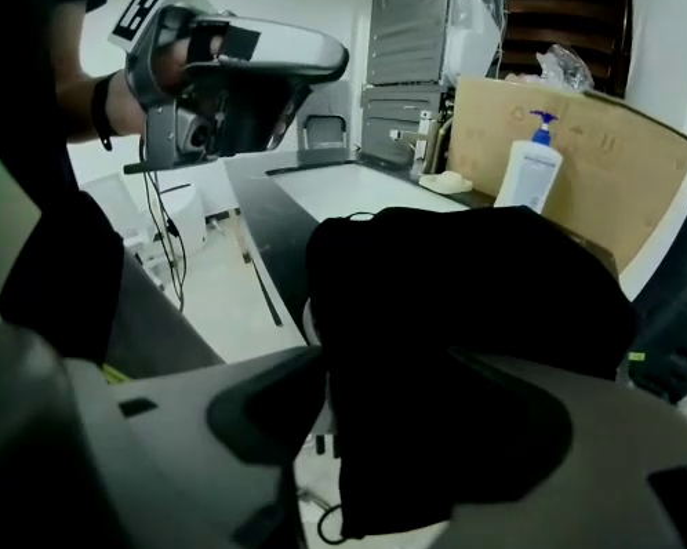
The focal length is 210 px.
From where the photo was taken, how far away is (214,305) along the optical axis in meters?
1.276

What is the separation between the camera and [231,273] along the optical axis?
58.81 inches

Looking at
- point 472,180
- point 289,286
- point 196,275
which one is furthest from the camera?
point 196,275

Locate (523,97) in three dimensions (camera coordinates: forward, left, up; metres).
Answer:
(0.215, -0.333, 0.332)

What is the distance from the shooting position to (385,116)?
82.8 cm

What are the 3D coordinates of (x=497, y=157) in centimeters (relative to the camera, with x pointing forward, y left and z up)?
(33.7, -33.7, 25.4)

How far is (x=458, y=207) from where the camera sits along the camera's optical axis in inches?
13.85

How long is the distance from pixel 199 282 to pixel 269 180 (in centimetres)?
137.1

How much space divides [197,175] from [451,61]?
7.388ft

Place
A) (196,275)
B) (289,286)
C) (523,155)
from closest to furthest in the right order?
(289,286) < (523,155) < (196,275)

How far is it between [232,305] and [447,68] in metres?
1.652

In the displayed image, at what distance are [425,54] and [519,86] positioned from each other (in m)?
0.600

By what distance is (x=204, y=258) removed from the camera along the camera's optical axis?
5.409 feet

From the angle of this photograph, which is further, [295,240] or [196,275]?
[196,275]

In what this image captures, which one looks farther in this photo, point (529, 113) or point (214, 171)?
point (214, 171)

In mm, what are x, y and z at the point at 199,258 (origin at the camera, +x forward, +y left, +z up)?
(1647, 1234, 102)

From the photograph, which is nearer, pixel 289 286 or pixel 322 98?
pixel 289 286

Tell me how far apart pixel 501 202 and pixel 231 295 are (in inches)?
58.34

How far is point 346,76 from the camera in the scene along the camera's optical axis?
1.790m

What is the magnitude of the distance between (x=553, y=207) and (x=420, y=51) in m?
0.827

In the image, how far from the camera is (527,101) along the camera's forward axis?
213 millimetres

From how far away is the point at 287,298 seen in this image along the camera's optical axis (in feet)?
0.588

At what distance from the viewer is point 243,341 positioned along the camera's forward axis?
108.5cm
